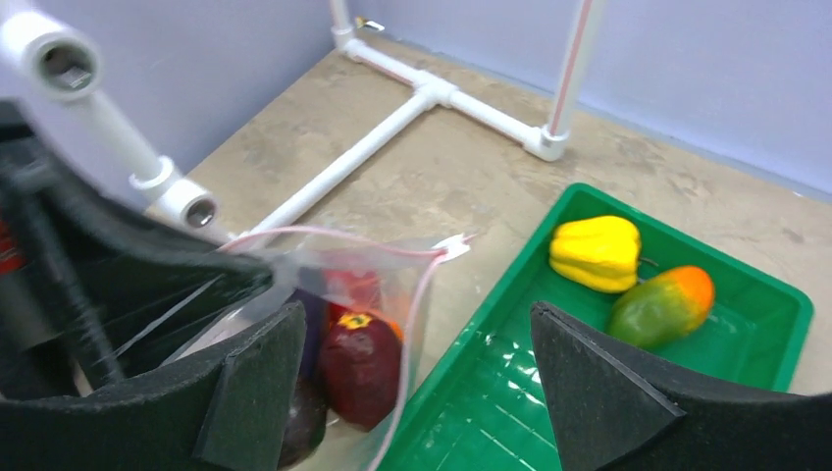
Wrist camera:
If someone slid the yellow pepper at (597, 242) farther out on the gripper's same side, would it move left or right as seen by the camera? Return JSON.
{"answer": "right"}
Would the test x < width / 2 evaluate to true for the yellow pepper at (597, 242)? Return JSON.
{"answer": "no"}
